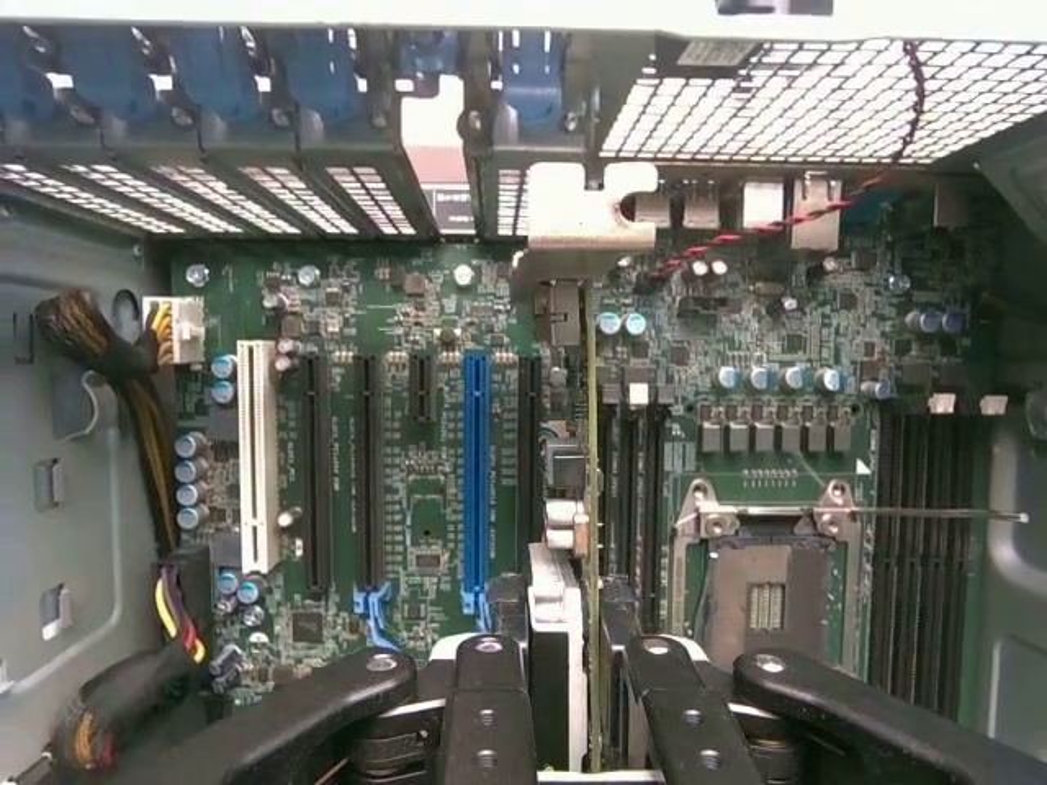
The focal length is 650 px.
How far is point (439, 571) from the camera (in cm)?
25.2
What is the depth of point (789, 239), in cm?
22.3
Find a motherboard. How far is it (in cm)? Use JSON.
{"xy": [380, 417], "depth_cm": 24.2}
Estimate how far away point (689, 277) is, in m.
0.242
